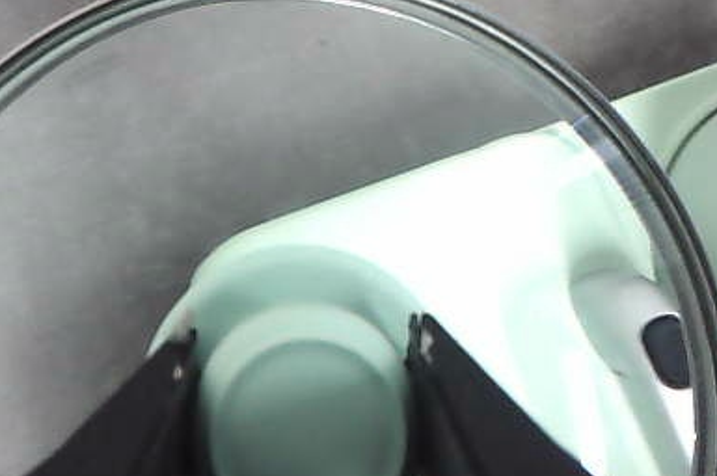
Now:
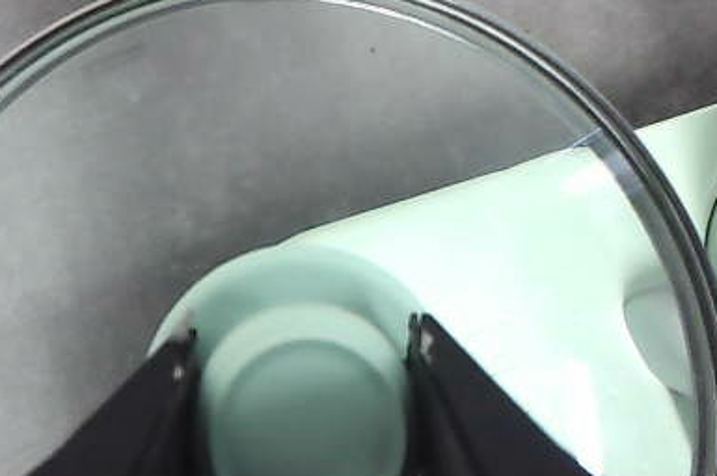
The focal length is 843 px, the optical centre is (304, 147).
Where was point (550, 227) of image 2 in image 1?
[495, 213]
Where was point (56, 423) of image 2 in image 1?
[16, 430]
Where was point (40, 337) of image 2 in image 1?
out of view
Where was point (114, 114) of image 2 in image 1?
[64, 117]
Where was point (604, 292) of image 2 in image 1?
[550, 275]
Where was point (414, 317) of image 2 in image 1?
on the gripper
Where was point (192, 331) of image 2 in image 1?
on the gripper
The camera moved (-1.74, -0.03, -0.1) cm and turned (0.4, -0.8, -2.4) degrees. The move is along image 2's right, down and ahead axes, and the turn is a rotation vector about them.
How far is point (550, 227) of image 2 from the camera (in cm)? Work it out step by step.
Same point in image 1: (495, 213)
Lens distortion: small
With the camera's turn undone = (495, 213) rotated by (-0.4, 0.8, 2.4) degrees = (504, 227)
Shift in x = 504 − 550 = -46 px
Pixels from centre = 504 − 304 = 200 px
Depth = (focal length × move right − pixels from centre × move ahead) / shift = (843 × (-1.74) − 200 × (-0.1)) / (-46) = (-1466.82 − (-20)) / (-46) = -1446.82 / (-46) = 31.5 cm
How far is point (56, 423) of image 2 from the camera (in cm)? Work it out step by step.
Same point in image 1: (16, 430)
Lens distortion: small
With the camera's turn undone = (16, 430) rotated by (-0.4, 0.8, 2.4) degrees = (17, 423)
Shift in x = 17 − 56 = -39 px
Pixels from centre = 17 − 304 = -287 px
Depth = (focal length × move right − pixels from centre × move ahead) / shift = (843 × (-1.74) − (-287) × (-0.1)) / (-39) = (-1466.82 − 28.7) / (-39) = -1495.52 / (-39) = 38.3 cm
